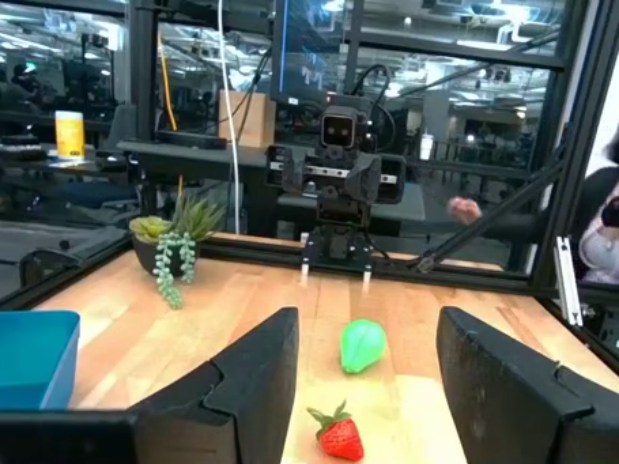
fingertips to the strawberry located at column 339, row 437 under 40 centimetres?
yes
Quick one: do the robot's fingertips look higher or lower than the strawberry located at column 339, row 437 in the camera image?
higher
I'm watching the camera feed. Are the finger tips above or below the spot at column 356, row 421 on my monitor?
above
